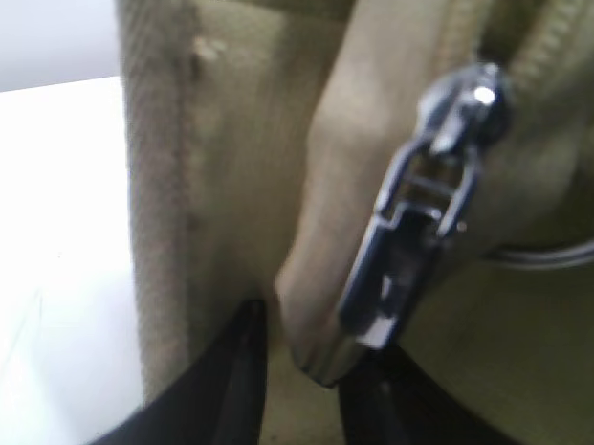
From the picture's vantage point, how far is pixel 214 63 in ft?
0.259

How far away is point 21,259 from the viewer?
212 millimetres

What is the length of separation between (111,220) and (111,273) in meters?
0.038

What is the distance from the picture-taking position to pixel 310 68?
82 millimetres

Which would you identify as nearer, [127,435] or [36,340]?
[127,435]

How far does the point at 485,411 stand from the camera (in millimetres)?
116

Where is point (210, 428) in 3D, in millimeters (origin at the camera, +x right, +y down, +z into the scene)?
(-12, 29, 68)

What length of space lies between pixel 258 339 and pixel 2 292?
15.0 centimetres

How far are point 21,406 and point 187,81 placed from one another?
0.464 feet

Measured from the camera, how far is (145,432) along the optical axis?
0.066m

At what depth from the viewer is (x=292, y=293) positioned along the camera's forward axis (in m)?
0.087

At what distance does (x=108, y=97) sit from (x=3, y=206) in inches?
5.43

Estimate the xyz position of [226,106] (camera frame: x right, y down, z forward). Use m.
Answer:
(-0.013, -0.021, 0.083)

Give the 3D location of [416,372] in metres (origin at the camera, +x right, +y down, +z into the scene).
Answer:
(0.021, 0.027, 0.085)

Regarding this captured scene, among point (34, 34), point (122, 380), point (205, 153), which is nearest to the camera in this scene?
point (205, 153)

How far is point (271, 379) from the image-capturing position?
122 mm

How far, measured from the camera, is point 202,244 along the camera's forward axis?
0.316ft

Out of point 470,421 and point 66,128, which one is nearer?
point 470,421

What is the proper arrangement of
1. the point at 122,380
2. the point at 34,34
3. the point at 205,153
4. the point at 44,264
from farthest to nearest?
the point at 34,34, the point at 44,264, the point at 122,380, the point at 205,153

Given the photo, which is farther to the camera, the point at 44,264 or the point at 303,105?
the point at 44,264

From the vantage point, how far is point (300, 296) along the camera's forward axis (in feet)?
0.280

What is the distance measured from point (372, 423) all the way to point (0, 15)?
0.389 m

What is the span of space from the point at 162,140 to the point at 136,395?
123 mm
